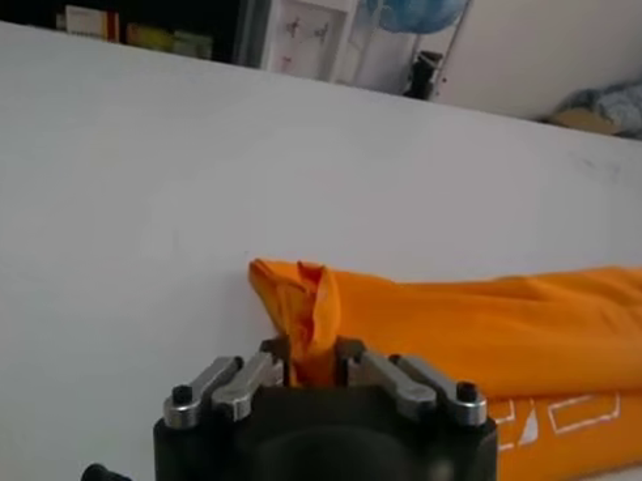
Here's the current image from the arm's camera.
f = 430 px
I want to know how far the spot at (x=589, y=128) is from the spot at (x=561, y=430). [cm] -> 236.1 centimetres
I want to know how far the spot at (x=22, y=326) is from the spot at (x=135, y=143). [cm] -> 21.0 centimetres
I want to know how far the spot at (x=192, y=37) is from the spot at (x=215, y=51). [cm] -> 13.5 centimetres
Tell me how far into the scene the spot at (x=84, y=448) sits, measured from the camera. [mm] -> 163 millimetres
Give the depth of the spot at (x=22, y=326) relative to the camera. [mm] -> 197 millimetres
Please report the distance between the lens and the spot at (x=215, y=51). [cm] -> 175.2 centimetres
